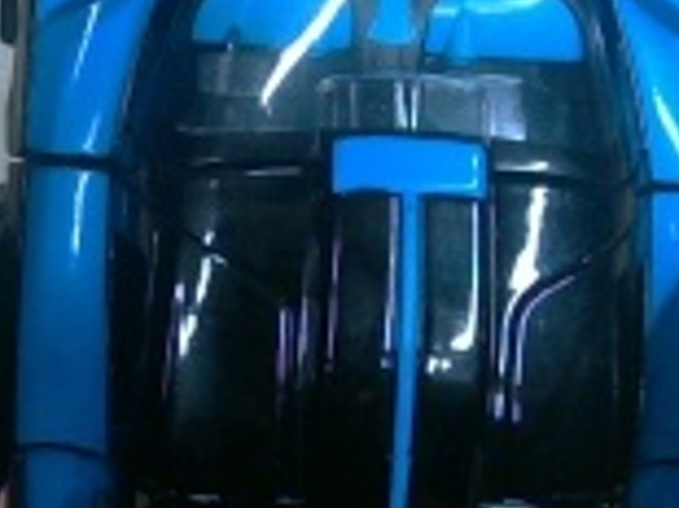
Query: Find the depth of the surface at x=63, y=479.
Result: 3.1 inches
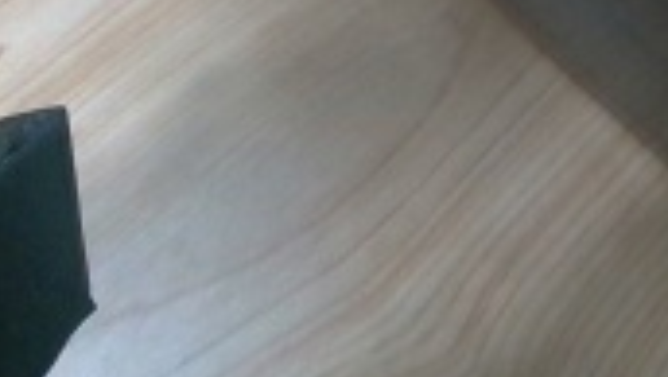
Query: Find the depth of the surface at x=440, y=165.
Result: 6.2 inches
